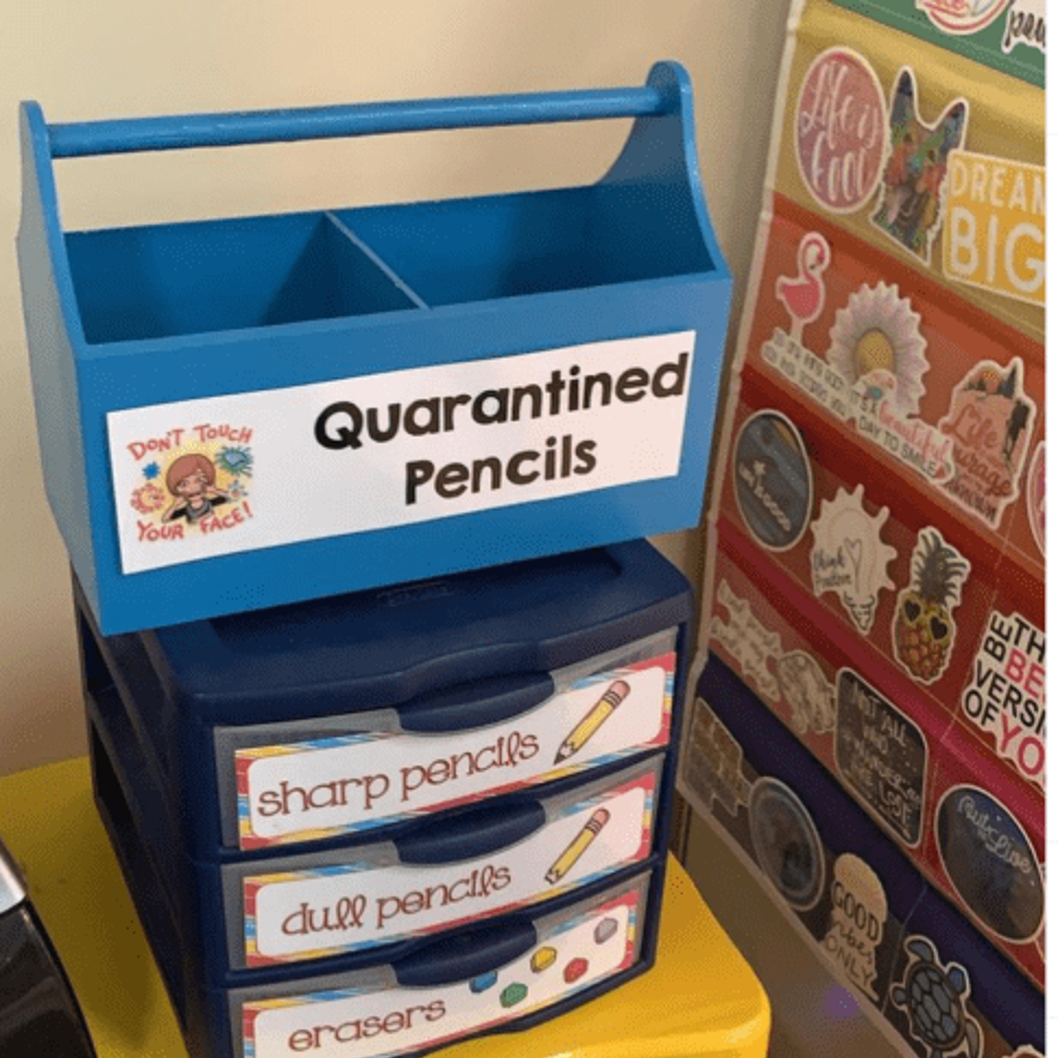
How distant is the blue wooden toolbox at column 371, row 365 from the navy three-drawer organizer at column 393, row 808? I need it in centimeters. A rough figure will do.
17cm.
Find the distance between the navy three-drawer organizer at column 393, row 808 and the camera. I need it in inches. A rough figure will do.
37in.
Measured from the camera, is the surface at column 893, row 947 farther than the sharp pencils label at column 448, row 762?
Yep.
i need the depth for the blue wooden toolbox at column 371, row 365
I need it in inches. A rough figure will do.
35in.
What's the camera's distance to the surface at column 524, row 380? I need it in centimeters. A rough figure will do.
93cm.
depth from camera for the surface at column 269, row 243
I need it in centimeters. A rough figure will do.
101cm.
